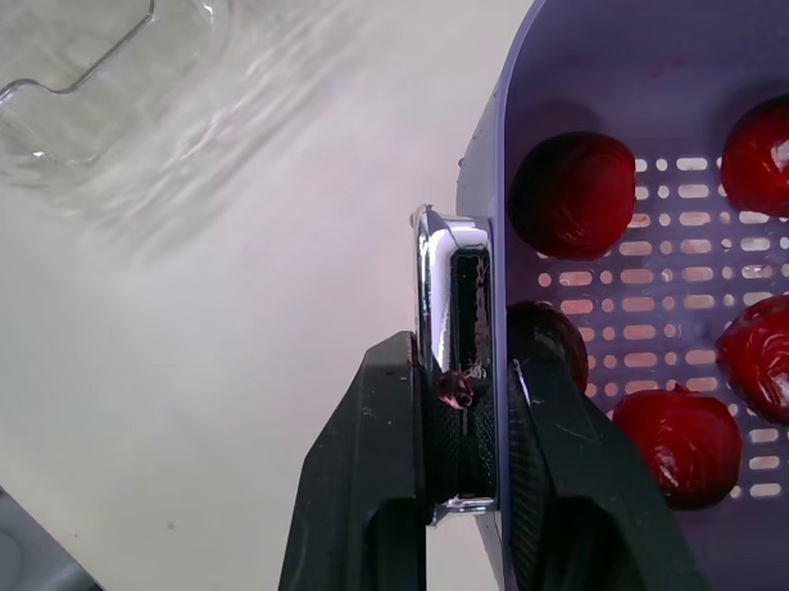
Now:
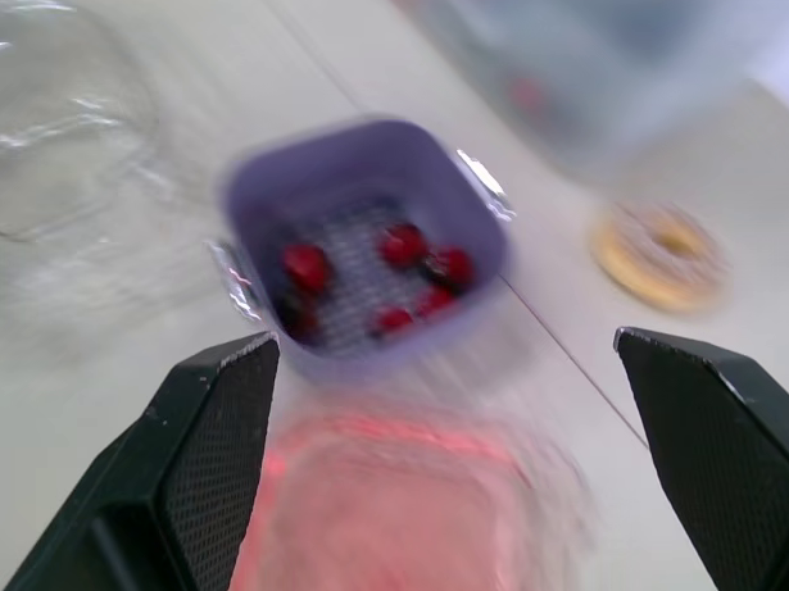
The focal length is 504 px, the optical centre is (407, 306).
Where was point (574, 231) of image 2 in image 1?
out of view
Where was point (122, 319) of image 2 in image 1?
[186, 178]
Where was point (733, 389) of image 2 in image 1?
on the gripper
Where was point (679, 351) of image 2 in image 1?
on the gripper
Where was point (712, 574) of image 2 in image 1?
on the gripper
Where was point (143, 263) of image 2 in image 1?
[180, 102]
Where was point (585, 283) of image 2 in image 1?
out of view
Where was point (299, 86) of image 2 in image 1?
out of view
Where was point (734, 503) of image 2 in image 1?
on the gripper
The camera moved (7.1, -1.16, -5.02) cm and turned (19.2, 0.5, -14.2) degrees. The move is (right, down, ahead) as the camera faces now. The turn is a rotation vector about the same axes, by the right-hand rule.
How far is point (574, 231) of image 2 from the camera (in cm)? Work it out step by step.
In image 1: out of view, so can't triangulate
Depth by eye ~ 37.2 cm
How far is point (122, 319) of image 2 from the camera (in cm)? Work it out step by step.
In image 1: (186, 178)
Lens distortion: small
With the camera's turn undone = (186, 178) rotated by (-19.2, -0.5, 14.2) degrees = (207, 299)
Shift in x = 207 - 122 = 85 px
Pixels from centre = 207 - 407 = -200 px
Depth = (focal length * move right - pixels from centre * move ahead) / shift = (504 * 7.1 - (-200) * (-5.02)) / 85 = (3578.4 - 1004) / 85 = 2574.4 / 85 = 30.3 cm
